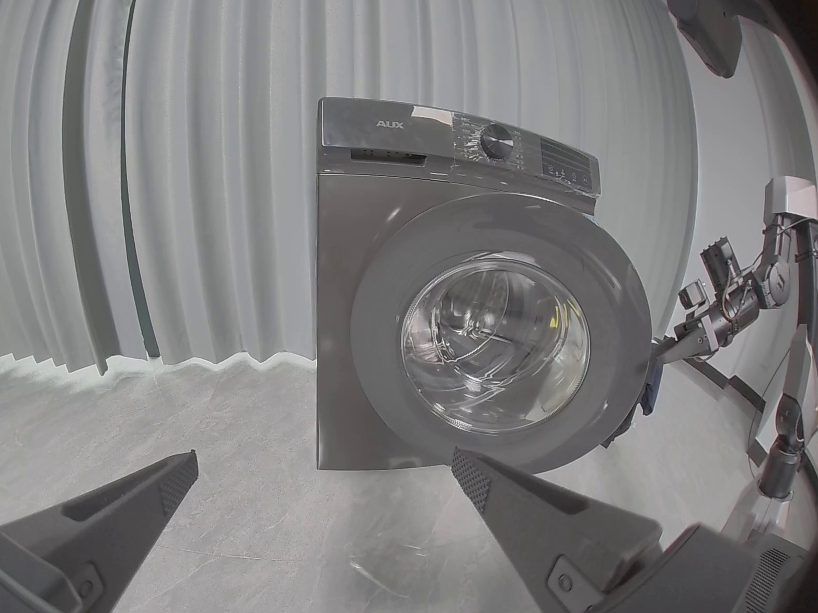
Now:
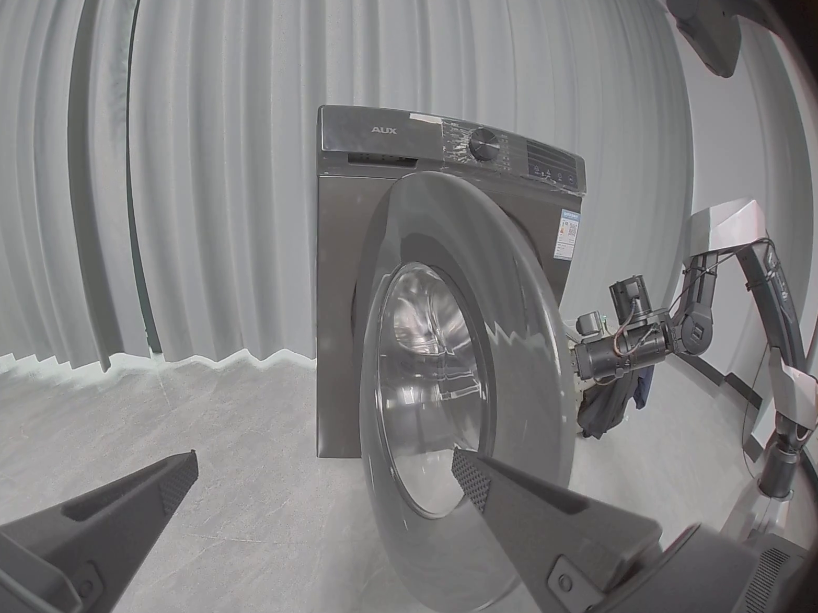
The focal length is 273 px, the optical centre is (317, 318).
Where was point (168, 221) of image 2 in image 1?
[164, 222]
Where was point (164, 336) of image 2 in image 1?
[162, 339]
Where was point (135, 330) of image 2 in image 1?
[131, 333]
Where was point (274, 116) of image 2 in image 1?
[273, 113]
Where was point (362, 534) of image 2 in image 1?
[364, 550]
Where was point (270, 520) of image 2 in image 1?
[268, 535]
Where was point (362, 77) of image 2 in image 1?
[363, 73]
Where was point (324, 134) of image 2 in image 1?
[325, 128]
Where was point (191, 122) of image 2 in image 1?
[187, 120]
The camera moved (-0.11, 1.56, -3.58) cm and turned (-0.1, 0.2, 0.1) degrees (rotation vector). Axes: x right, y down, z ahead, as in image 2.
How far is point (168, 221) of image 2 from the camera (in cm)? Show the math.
In image 1: (164, 222)
Lens distortion: too large to triangulate
Depth by eye ≈ 93.1 cm
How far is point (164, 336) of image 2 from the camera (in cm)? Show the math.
In image 1: (162, 339)
Lens distortion: too large to triangulate
Depth by eye ≈ 108.0 cm
